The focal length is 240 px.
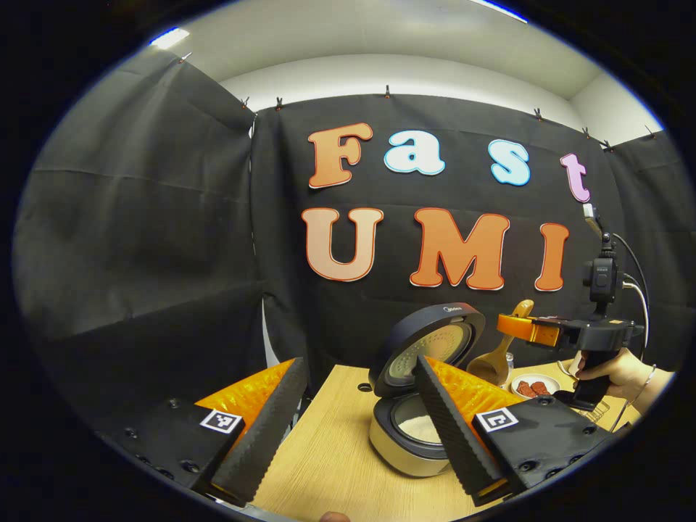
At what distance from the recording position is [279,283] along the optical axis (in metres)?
0.94

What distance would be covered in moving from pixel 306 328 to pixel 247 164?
2.855 feet

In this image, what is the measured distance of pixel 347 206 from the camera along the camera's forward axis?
82.1 centimetres

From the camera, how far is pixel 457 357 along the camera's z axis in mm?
411

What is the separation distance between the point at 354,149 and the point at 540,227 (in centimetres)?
79.2

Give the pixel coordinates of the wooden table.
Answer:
(327,465)

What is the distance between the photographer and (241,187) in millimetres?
851

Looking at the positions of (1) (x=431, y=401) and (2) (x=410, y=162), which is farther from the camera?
(2) (x=410, y=162)

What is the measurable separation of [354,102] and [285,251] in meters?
0.80

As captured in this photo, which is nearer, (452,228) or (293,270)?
(452,228)

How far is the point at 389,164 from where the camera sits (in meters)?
0.77

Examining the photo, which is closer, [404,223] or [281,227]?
[404,223]

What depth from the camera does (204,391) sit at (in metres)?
0.55

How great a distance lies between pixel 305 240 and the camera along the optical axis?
2.924ft

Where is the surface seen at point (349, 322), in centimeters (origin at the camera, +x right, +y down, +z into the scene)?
(0.6, 27.2, 87.7)

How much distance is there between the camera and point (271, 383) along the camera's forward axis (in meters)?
0.11

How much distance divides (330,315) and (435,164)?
0.77 metres

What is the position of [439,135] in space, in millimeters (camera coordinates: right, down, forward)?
(346, -547, 717)
